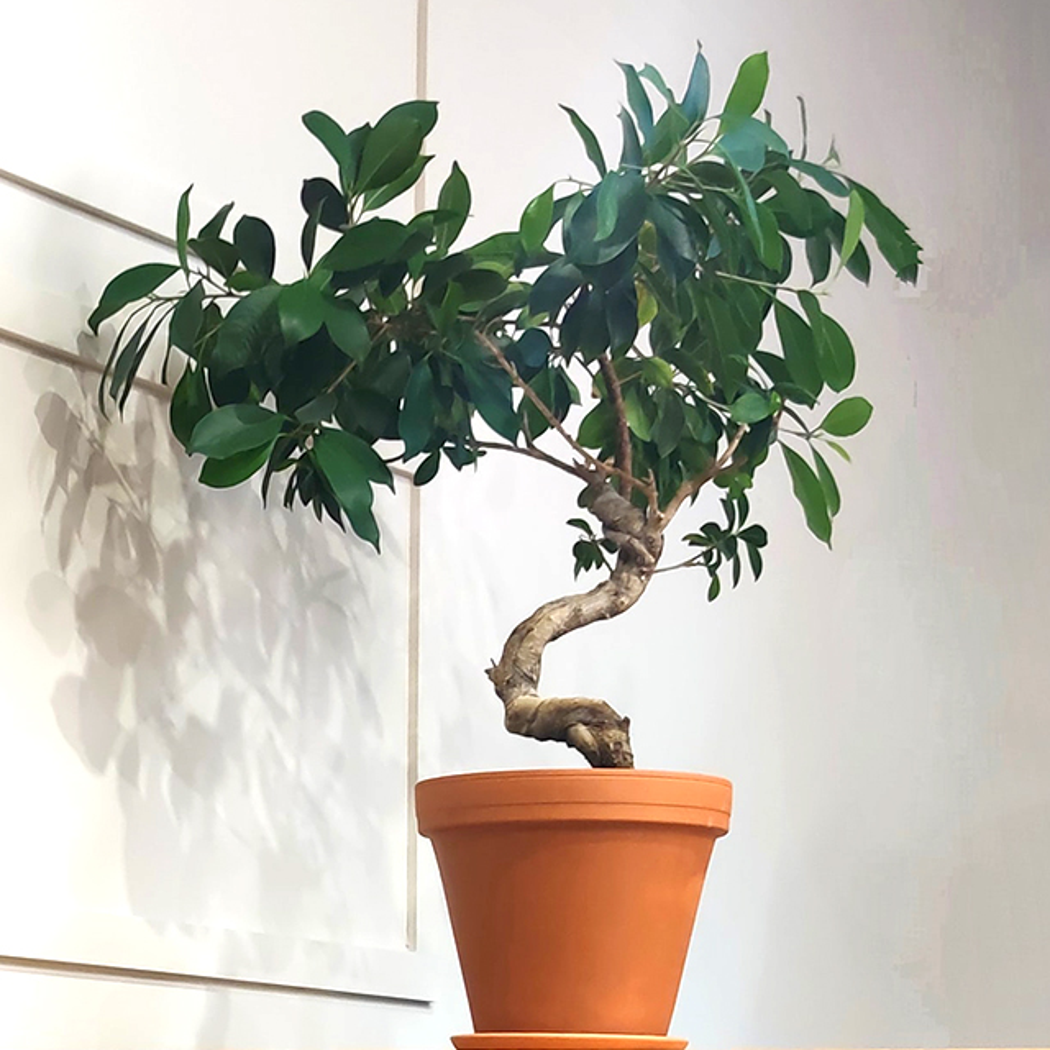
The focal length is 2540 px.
(1) Find the distance between the spot at (661,383) and the pot rim at (573,799). Reply in plain English.
Solution: ~0.30m
(2) At what distance from the camera does the spot at (243,191) appear? Reply in plain English.
Solution: Roughly 1.95m.
(3) Give the depth of the spot at (232,744) relative to the camera. Reply in plain English.
Solution: I'd say 1.85m.
(4) What's the depth of the bonsai tree in this frame? Reply in plain English.
Solution: 1.63m, roughly.
(5) From where this photo was taken, how far away is the pot rim? Reply in plain English.
Solution: It's roughly 1.56m from the lens.
